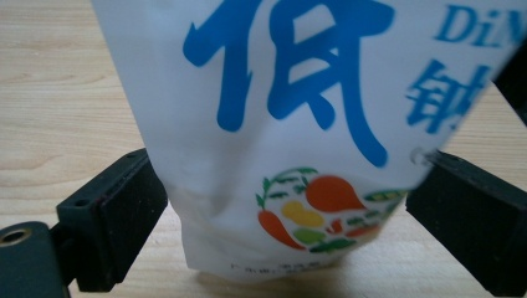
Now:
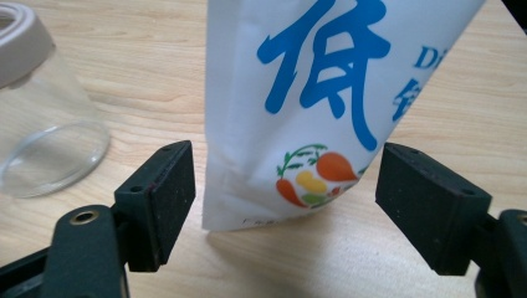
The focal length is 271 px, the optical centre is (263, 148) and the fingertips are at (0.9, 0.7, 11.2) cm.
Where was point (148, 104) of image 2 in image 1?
[7, 177]
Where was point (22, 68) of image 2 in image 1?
out of view
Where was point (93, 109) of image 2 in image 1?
out of view
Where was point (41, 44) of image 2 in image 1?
out of view
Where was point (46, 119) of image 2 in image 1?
out of view
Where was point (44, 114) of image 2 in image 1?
out of view
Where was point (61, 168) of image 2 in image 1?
out of view
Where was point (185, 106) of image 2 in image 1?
[58, 171]
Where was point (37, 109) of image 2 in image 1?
out of view
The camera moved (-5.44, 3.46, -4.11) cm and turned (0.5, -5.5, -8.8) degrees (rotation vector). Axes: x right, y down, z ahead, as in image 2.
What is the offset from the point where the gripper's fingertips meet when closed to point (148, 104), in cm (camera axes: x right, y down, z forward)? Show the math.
Same point in image 1: (7, 177)
Lens distortion: small
Corrected for the turn = (7, 177) rotated by (-0.5, 5.5, 8.8) degrees = (51, 142)
Disparity in x = 51 - 148 = -97 px
Pixels from centre = 51 - 263 = -212 px
Depth = (focal length * move right - pixels from centre * move ahead) / disparity = (271 * (-5.44) - (-212) * (-4.11)) / (-97) = (-1474.24 - 871.32) / (-97) = -2345.56 / (-97) = 24.2 cm
Right of the camera = (x - centre x) * depth / focal length = (148 - 263) * 24.2 / 271 = -10.3 cm
Down from the camera = (y - centre y) * depth / focal length = (104 - 148) * 24.2 / 271 = -3.9 cm
Offset = (right, down, depth) - fingertips = (-10.3, -3.9, 24.2) - (0.9, 0.7, 11.2) = (-11.2, -4.6, 13.0) cm
If I closed now, would that point be between the fingertips? no
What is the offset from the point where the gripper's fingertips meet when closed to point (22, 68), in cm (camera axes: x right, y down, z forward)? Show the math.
Same point in image 1: out of view, so can't triangulate
Depth ~ 13.3 cm
Right of the camera = (x - centre x) * depth / focal length = (22 - 263) * 13.3 / 271 = -11.8 cm
Down from the camera = (y - centre y) * depth / focal length = (68 - 148) * 13.3 / 271 = -3.9 cm
Offset = (right, down, depth) - fingertips = (-11.8, -3.9, 13.3) - (0.9, 0.7, 11.2) = (-12.7, -4.6, 2.1) cm
If I closed now, would that point be between the fingertips? no
